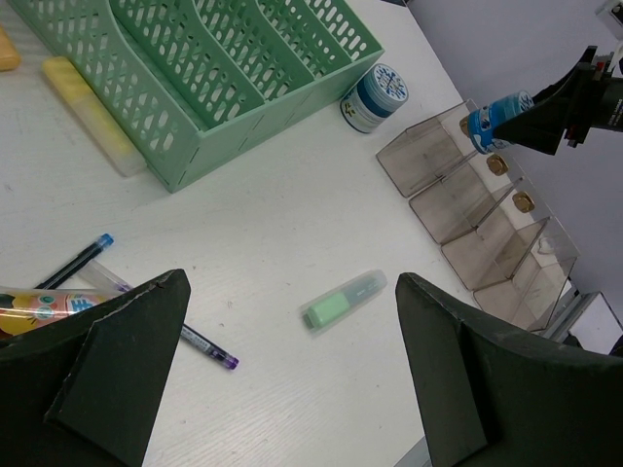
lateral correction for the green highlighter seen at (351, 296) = right
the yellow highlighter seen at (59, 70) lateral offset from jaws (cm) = 20.6 to the left
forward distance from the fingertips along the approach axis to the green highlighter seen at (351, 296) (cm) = 12.4
